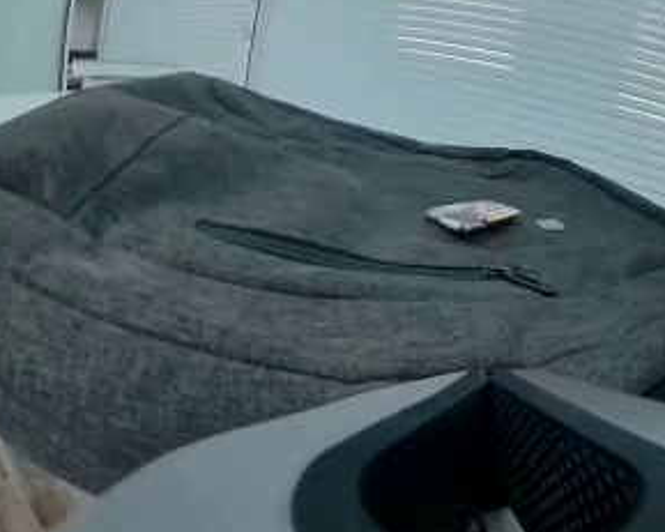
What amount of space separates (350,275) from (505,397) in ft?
0.268

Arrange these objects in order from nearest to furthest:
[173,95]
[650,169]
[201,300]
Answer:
[201,300] < [173,95] < [650,169]

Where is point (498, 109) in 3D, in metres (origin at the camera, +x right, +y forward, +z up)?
(0.288, 0.544, 0.290)

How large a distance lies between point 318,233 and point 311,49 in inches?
29.42

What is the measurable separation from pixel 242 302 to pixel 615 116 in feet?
2.071

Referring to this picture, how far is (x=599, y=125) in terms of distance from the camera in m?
0.439

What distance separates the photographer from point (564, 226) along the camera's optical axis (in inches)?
9.13

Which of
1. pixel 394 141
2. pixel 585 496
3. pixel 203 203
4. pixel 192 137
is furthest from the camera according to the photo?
pixel 394 141

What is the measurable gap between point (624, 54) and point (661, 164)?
215 millimetres

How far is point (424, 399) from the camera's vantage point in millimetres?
96

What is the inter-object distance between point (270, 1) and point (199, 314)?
3.135ft

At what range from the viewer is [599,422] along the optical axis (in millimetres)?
61

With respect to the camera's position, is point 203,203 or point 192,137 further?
point 192,137

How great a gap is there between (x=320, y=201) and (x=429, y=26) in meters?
0.585

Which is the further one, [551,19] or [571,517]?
[551,19]

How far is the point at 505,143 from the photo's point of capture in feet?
1.837

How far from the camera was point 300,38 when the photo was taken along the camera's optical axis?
2.494ft

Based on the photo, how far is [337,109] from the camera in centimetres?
76.0

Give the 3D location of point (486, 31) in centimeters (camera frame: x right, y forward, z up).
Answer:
(25.0, 50.3, 43.4)

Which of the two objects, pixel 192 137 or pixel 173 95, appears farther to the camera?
pixel 173 95

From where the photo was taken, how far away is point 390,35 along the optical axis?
24.59 inches

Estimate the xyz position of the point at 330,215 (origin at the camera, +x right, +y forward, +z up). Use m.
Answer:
(-0.002, 0.198, 0.028)

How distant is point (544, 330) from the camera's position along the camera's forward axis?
0.125 m
